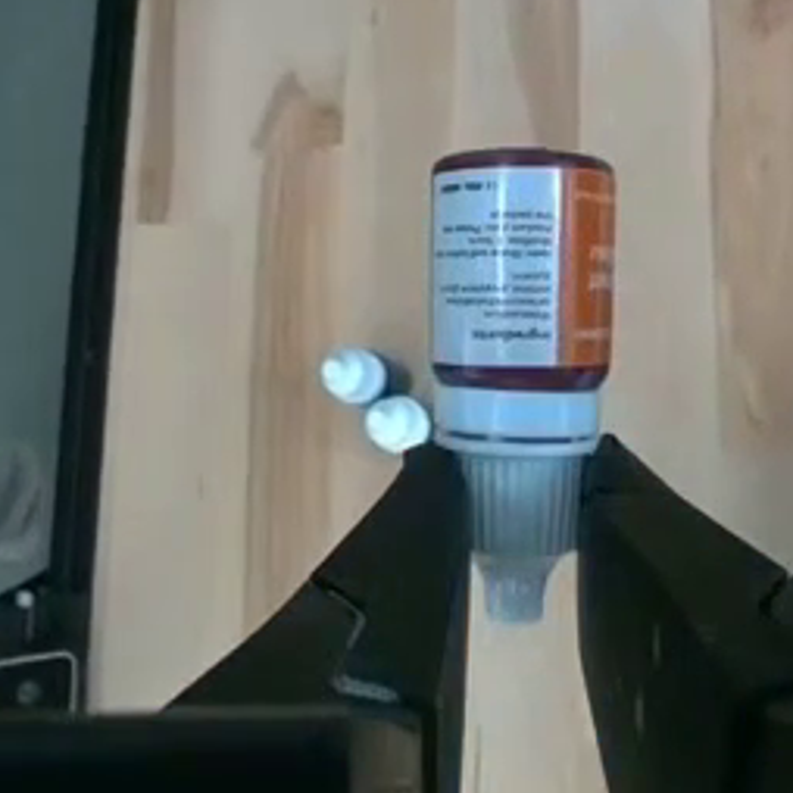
Would the horizontal pixel coordinate of the centre be larger than that of the bottle at (519, 198)?
No.
If the camera panned left, would the bottle at (519, 198)'s distance from the centre of the view grow?
Yes.
